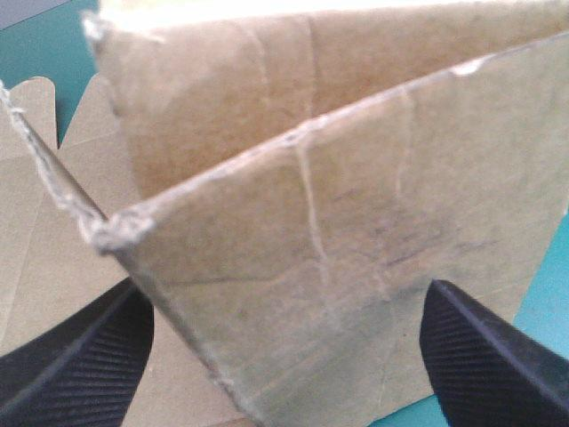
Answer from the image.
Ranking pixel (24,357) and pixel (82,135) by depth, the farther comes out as pixel (82,135).
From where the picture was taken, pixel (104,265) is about 303 millimeters away.
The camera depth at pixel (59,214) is 344 millimeters.
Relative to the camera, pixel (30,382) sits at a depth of 70 millimeters.
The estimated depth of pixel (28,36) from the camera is 553 millimeters.
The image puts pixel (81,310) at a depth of 96 millimeters.
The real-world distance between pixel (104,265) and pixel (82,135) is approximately 153 millimeters.
